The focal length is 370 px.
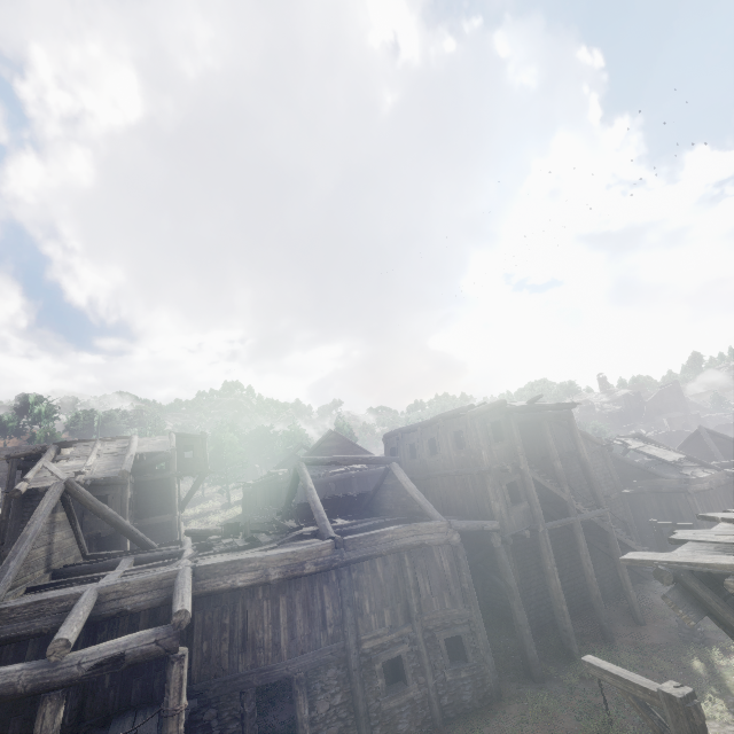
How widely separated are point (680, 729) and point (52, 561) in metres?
17.9

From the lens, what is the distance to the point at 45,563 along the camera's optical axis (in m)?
12.8

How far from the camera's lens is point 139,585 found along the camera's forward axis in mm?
10211

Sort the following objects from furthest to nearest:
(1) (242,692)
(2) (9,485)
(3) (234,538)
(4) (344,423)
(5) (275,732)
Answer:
(4) (344,423), (2) (9,485), (3) (234,538), (5) (275,732), (1) (242,692)

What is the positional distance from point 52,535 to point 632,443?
111 ft

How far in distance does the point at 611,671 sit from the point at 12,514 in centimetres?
2643

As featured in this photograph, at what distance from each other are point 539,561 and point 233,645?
1501cm

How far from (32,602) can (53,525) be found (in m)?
5.22

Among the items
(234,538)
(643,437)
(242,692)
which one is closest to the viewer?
(242,692)

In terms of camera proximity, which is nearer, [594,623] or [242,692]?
[242,692]

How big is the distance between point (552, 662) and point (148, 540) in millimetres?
17549

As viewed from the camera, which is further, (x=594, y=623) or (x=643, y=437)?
(x=643, y=437)

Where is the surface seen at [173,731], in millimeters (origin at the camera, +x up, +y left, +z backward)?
(-7794, 4136, -7855)

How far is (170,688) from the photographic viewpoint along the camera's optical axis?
318 inches

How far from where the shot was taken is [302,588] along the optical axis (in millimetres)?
11750

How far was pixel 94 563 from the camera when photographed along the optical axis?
13.7 m

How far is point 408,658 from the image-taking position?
12188 mm

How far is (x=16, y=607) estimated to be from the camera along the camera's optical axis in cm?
916

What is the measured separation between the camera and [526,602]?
17.4 metres

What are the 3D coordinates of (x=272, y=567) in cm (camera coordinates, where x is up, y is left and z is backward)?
(-634, 300, -1162)

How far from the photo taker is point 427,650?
12.4 m

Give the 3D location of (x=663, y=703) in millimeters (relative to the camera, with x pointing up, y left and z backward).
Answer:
(-4317, -3802, -4707)
